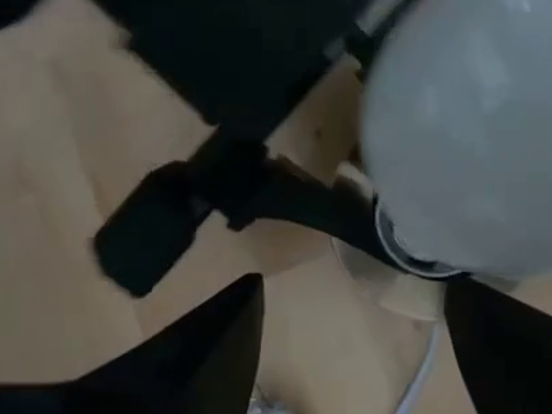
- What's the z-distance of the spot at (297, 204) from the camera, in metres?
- From the viewpoint of this photo, the spot at (297, 204) is 0.161 m away.
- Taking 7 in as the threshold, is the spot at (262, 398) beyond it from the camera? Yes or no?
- Yes
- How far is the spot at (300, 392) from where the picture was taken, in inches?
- In this image, the depth of the spot at (300, 392) is roughly 9.1 in.
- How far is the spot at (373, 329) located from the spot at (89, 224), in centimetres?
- The actual distance between the spot at (373, 329) and the spot at (89, 224) is close to 17.6 cm.
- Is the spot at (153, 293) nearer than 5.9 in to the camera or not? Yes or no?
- No
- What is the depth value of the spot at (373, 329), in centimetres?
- Seen from the camera, the spot at (373, 329) lies at a depth of 21.8 cm.
